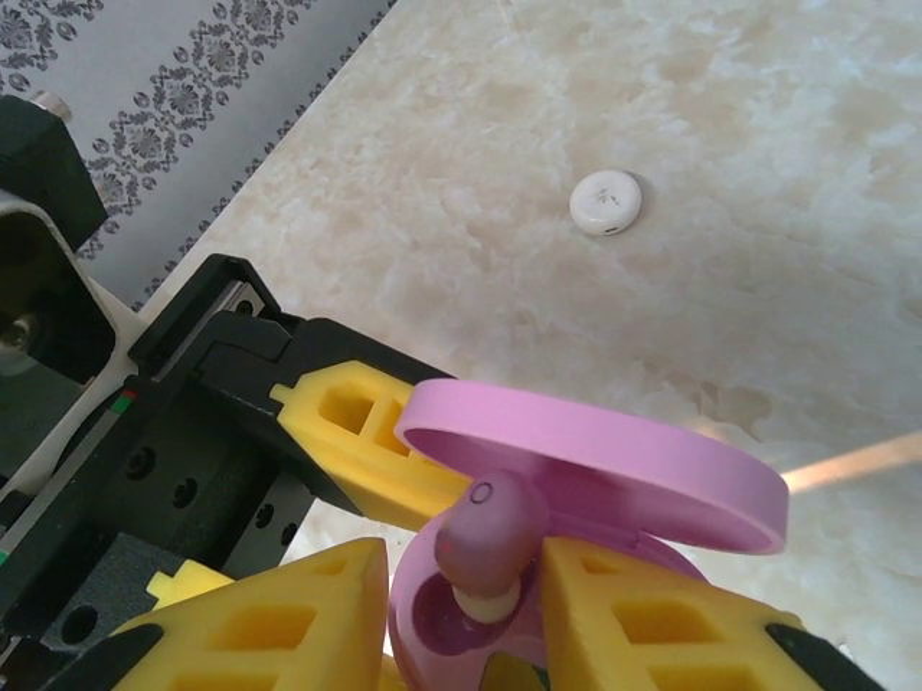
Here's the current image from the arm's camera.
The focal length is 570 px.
The purple earbud and the marble table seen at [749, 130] differ in depth, and the closer of them is the purple earbud.
A straight line from the small round white case seen at [605, 203] to the purple earbud seen at [490, 540] would be 35 cm long.
The estimated width of the small round white case is 5 cm.
From where the picture was taken, the small round white case is about 39 cm away.
